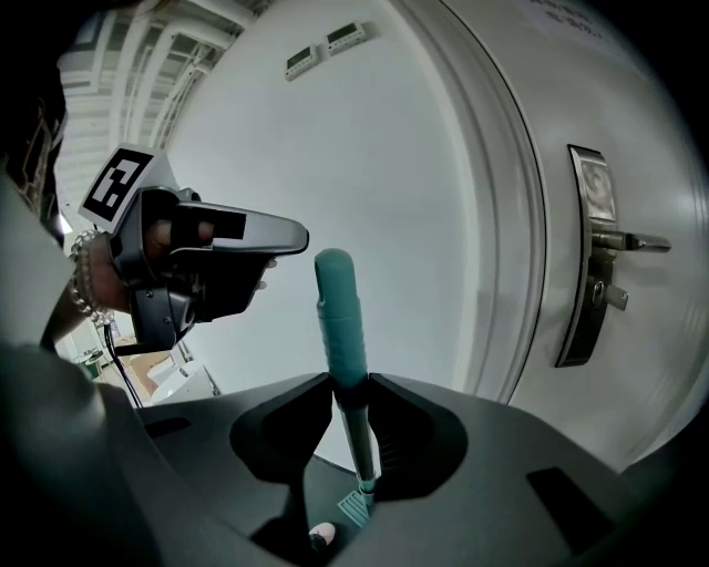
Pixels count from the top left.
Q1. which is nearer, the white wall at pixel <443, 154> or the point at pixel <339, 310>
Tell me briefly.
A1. Going with the point at pixel <339, 310>.

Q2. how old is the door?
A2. the photo can't tell me how old the door is.

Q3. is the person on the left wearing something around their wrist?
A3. yes, there's a beaded bracelet on their wrist.

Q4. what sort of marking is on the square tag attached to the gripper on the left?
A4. a black and white blocky code pattern

